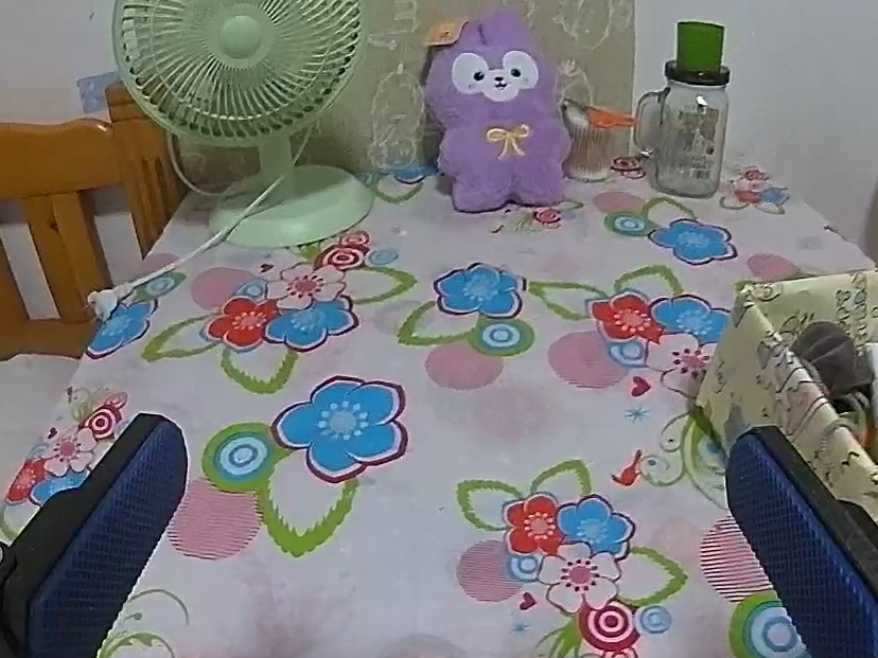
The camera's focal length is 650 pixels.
Q: From the camera's view, to reach the green lid, which way must the green desk fan travel horizontally?
A: right
Q: Is the purple plush toy wider than a width of 5.3 cm? Answer yes or no.
A: yes
Q: To bring the green desk fan to the purple plush toy, is the motion to the right or to the left in the image?
A: right
